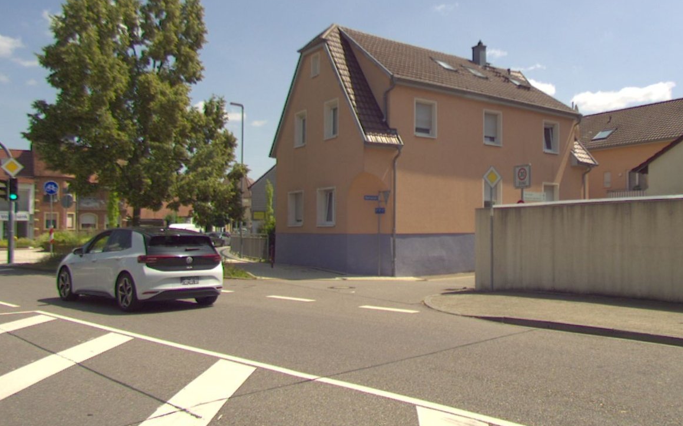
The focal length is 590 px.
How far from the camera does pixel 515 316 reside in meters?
9.93

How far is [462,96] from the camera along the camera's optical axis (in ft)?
74.7

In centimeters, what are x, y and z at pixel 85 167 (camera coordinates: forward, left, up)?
(2206, 888, 156)

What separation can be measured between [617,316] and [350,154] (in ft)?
43.6

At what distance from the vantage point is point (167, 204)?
2323 cm

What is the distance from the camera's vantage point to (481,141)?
23461mm

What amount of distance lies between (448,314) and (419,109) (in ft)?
42.0

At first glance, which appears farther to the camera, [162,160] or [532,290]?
[162,160]

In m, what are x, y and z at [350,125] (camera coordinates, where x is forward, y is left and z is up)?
(21.46, -0.39, 3.07)

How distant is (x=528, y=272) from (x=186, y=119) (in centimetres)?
1427

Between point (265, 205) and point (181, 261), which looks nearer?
point (181, 261)

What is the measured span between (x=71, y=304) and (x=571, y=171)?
840 inches

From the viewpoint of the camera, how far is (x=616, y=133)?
37650 mm

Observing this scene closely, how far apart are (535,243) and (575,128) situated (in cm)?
1566

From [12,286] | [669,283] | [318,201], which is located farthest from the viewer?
[318,201]

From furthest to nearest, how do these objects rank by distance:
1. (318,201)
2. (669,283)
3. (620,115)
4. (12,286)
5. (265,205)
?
1. (265,205)
2. (620,115)
3. (318,201)
4. (12,286)
5. (669,283)

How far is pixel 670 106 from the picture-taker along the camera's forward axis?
1462 inches

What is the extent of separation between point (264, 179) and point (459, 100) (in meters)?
48.4

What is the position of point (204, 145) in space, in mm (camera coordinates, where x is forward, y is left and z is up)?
(25614, 5628, 2770)

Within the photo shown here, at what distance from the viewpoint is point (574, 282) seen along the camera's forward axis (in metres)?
12.0

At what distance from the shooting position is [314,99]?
23.9 meters

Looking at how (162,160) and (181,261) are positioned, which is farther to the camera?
(162,160)

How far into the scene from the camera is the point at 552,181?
84.3 ft
